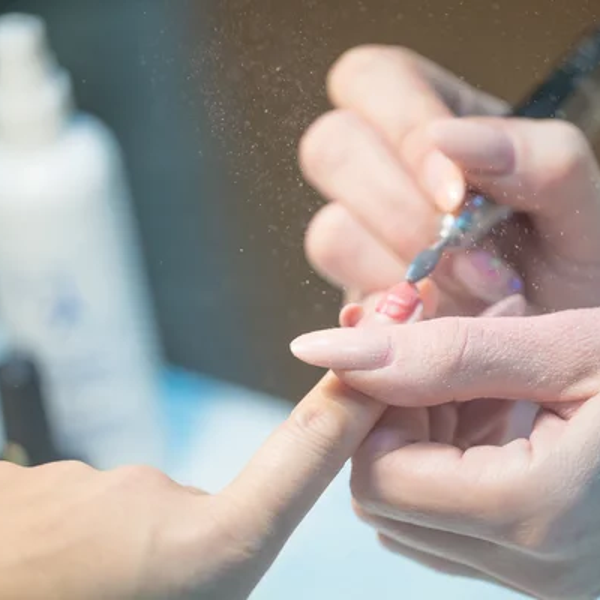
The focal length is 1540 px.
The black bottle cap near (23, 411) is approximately 0.5 inches in width.
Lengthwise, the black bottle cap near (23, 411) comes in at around 1.4 inches.
